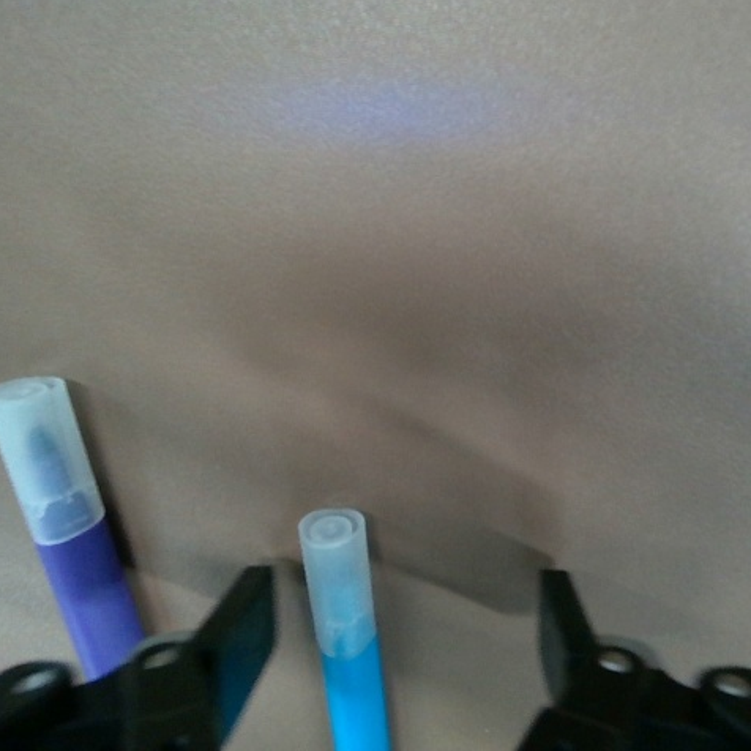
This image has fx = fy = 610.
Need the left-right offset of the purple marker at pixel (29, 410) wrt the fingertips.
Left by 0.082 meters
